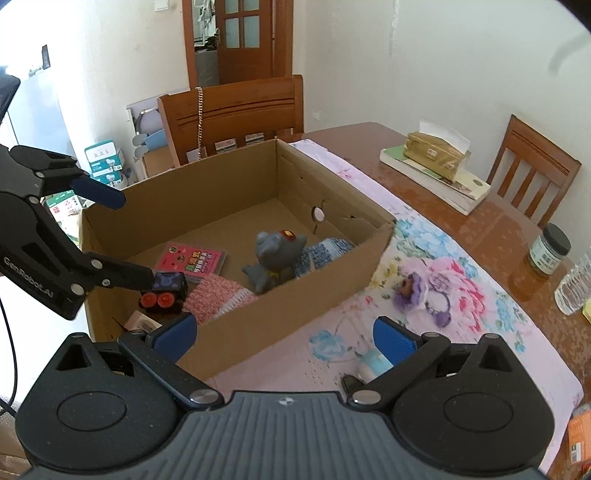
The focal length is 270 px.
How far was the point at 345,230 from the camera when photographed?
0.340 metres

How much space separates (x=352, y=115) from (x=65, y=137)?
200.3cm

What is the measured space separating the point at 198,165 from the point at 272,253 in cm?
15.5

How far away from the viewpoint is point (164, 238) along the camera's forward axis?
1.207ft

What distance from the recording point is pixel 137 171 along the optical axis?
1.578 m

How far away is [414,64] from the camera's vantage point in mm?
1062

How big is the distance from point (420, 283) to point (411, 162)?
0.347m

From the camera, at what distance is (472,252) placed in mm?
381

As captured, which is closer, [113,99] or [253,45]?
[113,99]

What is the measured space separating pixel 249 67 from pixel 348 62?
37.68 inches

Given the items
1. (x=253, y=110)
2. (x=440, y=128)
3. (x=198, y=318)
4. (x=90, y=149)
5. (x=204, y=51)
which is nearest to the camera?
(x=198, y=318)

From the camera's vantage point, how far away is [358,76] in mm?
1417

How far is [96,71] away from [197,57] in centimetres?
134.4

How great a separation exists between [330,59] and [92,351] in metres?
2.019

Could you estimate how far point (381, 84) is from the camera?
1307mm

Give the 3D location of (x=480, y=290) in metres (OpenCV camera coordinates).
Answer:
(0.281, 0.054, 0.326)

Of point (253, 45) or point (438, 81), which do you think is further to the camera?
point (253, 45)

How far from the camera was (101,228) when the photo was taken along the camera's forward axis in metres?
0.292

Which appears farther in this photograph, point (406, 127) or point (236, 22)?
point (236, 22)

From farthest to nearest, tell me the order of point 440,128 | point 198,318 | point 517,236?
point 440,128, point 517,236, point 198,318

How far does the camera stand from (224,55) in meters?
2.015

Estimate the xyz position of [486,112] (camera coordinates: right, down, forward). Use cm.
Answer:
(91.2, -64.2, 88.1)

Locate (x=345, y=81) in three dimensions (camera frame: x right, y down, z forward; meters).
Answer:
(0.390, -1.128, 1.518)
